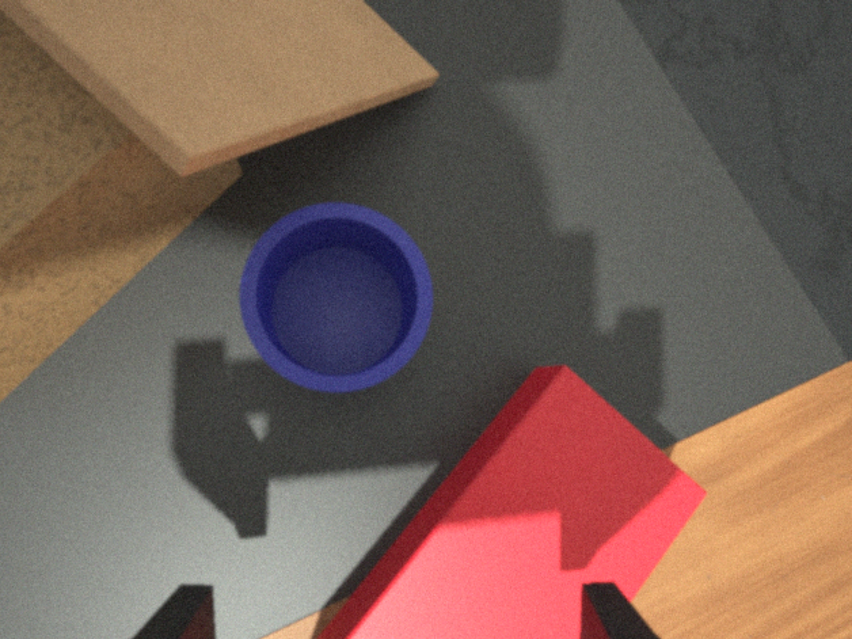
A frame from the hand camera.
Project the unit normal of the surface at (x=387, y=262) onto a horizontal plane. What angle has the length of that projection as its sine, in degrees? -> roughly 87°
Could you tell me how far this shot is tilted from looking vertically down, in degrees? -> roughly 11°
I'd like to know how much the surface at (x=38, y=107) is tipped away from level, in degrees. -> roughly 0°
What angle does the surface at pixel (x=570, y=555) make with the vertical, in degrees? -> roughly 90°
